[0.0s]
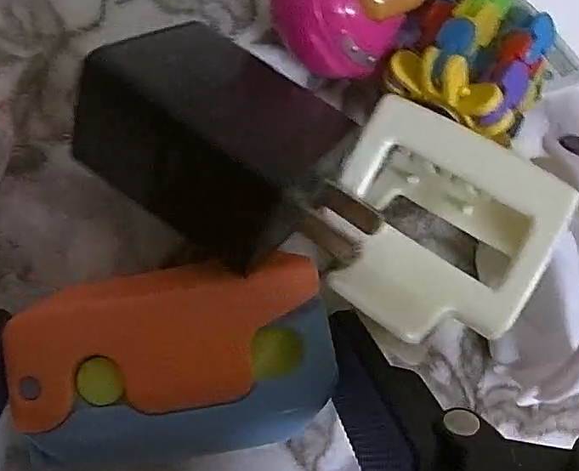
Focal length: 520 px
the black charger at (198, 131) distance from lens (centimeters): 9.2
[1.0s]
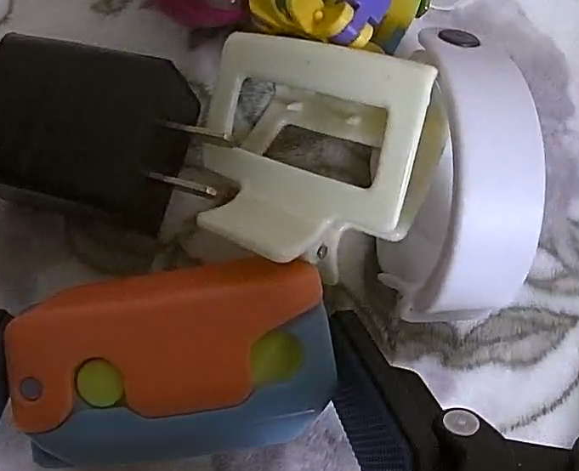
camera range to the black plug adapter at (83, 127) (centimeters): 10.6
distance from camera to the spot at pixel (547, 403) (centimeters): 12.3
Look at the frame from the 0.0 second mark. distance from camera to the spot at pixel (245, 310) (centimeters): 10.0
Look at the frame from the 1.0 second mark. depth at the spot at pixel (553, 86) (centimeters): 13.9
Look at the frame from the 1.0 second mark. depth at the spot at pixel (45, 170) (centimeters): 10.4
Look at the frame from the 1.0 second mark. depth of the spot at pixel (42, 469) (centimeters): 11.8
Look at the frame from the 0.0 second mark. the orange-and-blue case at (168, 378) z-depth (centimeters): 9.6
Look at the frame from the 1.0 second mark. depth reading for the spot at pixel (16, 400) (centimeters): 9.1
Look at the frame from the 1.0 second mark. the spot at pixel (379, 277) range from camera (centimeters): 12.7
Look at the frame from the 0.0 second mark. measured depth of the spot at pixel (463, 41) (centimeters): 11.4
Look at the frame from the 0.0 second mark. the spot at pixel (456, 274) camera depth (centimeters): 10.6
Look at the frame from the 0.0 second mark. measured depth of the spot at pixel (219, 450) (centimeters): 10.1
